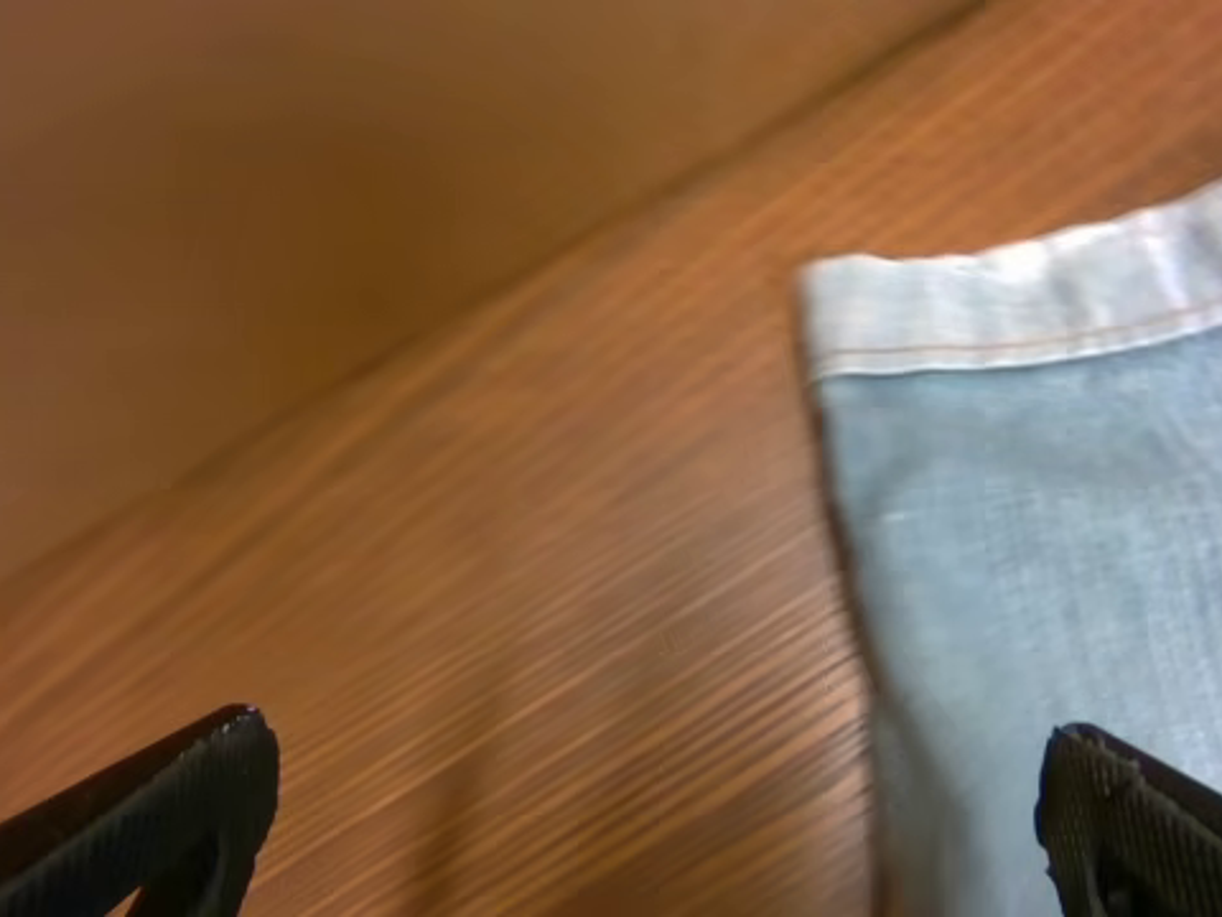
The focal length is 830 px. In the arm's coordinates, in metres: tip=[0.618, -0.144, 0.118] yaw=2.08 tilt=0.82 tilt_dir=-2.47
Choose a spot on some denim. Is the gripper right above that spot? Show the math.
Denim: pixel (1149, 398)
Where the gripper would land: (740, 757)
Offset right in the picture ≈ 0.112 m
Offset up in the picture ≈ 0.090 m
Picture right, in the arm's axes = (cos(yaw), sin(yaw)) = (cos(2.08), sin(2.08)) = (-0.487, 0.873)
Picture up, in the arm's axes = (-sin(yaw), cos(yaw)) = (-0.873, -0.487)
Move = offset right × picture right + offset up × picture up = 0.112 × (-0.487, 0.873) + 0.090 × (-0.873, -0.487) = (-0.133, 0.054) m
Goal = tip + move = (0.618, -0.144) + (-0.133, 0.054) = (0.485, -0.090) m
Distance to move = √((-0.133)² + 0.054²) = 0.144 m
Lined up (within 0.02 m)? 0.144 ≥ 0.02, so no
